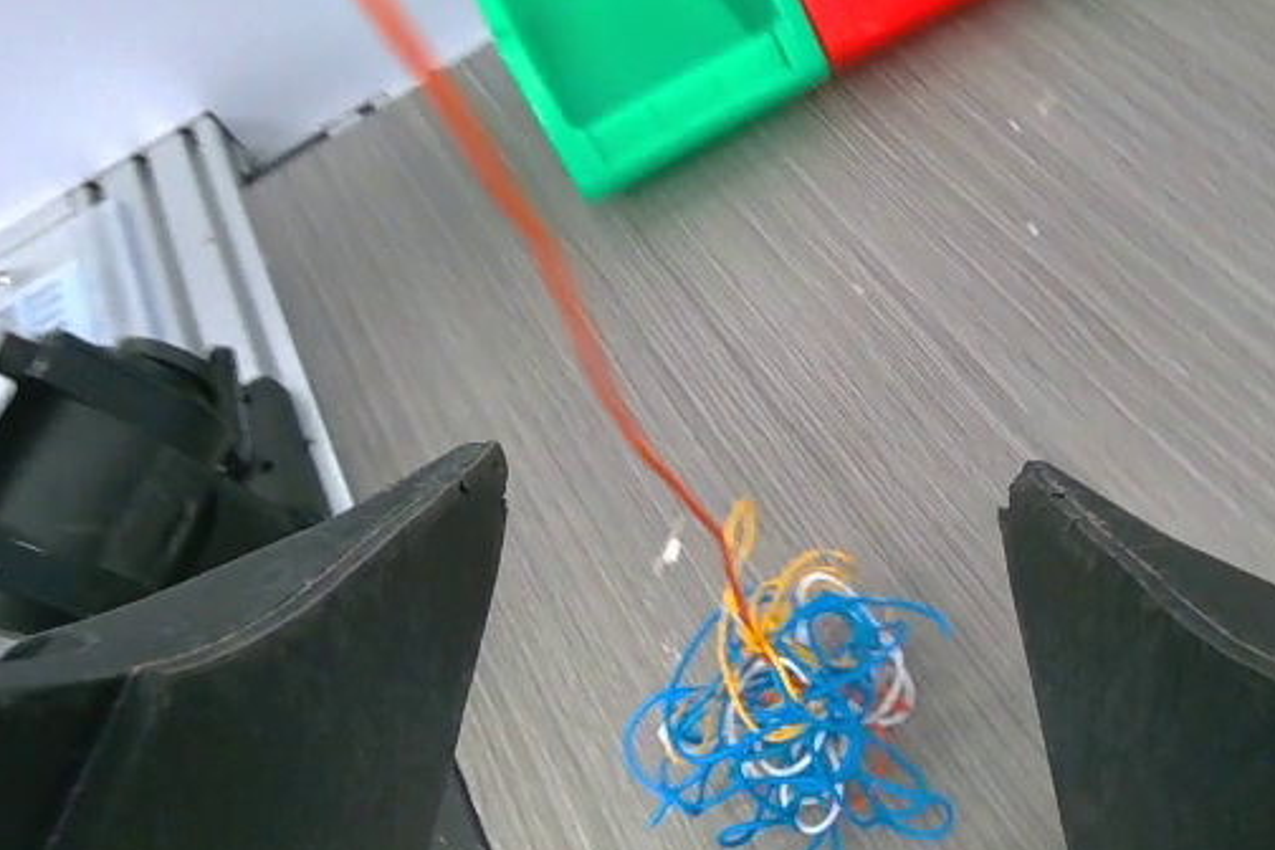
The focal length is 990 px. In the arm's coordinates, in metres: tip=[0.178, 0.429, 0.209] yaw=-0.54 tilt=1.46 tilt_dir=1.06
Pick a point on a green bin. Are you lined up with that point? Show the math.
Green bin: pixel (648, 24)
Spot straight below the gripper: (908, 749)
Error right in the picture ≈ -0.103 m
Error up in the picture ≈ 0.355 m
Picture right, in the arm's axes = (cos(yaw), sin(yaw)) = (cos(-0.54), sin(-0.54)) = (0.858, -0.514)
Picture up, in the arm's axes = (-sin(yaw), cos(yaw)) = (0.514, 0.858)
Move = error right * picture right + error up * picture up = -0.103 * (0.858, -0.514) + 0.355 * (0.514, 0.858) = (0.094, 0.358) m
New position = tip + move = (0.178, 0.429) + (0.094, 0.358) = (0.272, 0.787) m
Distance to move = sqrt(0.094^2 + 0.358^2) = 0.370 m
Lined up (within 0.02 m)? 0.370 >= 0.02, so no
